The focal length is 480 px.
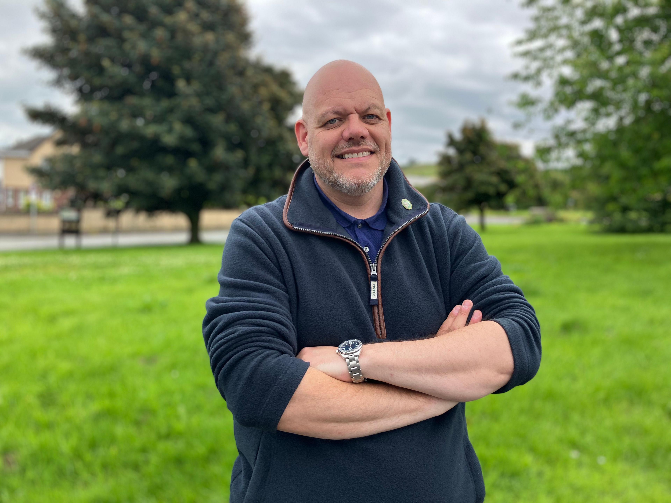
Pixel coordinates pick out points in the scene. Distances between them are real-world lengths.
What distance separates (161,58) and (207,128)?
130 inches

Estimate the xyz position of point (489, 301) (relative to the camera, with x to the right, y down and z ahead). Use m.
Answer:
(0.62, 0.20, 1.92)

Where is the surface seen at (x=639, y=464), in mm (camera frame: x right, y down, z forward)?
(2204, 1546, 3463)

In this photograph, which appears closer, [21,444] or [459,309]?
[459,309]

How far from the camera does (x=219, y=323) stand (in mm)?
1667

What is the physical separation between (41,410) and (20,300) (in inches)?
185

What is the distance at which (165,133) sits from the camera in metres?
19.4

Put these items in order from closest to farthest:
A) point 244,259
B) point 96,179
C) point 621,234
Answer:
point 244,259, point 96,179, point 621,234

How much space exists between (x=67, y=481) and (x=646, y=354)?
5.76 metres

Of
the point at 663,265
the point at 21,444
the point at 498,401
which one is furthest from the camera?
the point at 663,265

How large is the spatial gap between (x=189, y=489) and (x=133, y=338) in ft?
10.8

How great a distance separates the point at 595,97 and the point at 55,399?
13.3 meters

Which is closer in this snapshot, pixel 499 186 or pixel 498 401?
pixel 498 401

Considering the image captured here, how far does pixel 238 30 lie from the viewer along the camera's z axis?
2328cm

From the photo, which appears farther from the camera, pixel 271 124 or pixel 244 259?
pixel 271 124

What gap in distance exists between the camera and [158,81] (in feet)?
69.1

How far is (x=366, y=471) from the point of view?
5.44 ft

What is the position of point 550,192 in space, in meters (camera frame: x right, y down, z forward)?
(6.89, -1.91, 15.33)

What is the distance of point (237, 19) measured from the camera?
22859 mm

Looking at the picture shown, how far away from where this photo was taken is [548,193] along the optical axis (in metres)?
15.2

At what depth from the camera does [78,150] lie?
74.1 ft

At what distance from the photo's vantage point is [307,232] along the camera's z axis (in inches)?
72.1

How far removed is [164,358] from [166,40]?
1847cm
